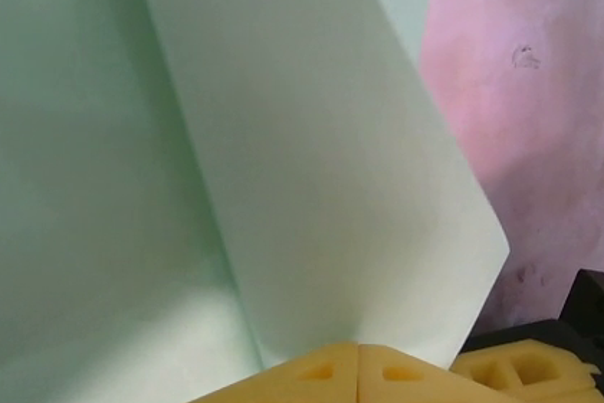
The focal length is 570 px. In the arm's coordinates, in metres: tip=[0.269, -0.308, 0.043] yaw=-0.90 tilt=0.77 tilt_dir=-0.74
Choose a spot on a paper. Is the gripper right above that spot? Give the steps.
Paper: pixel (358, 225)
Going straight down, the gripper lands at: (258, 299)
Offset right in the image ≈ 0.002 m
Offset up in the image ≈ 0.025 m
Image right, in the arm's axes = (cos(yaw), sin(yaw)) = (cos(-0.90), sin(-0.90)) = (0.622, -0.783)
Image up, in the arm's axes = (-sin(yaw), cos(yaw)) = (0.783, 0.622)
Move = offset right × image right + offset up × image up = 0.002 × (0.622, -0.783) + 0.025 × (0.783, 0.622) = (0.021, 0.014) m
Goal = tip + move = (0.269, -0.308) + (0.021, 0.014) = (0.290, -0.294) m
Length of the move = √(0.021² + 0.014²) = 0.025 m
Lined up (within 0.02 m)? 0.025 ≥ 0.02, so no
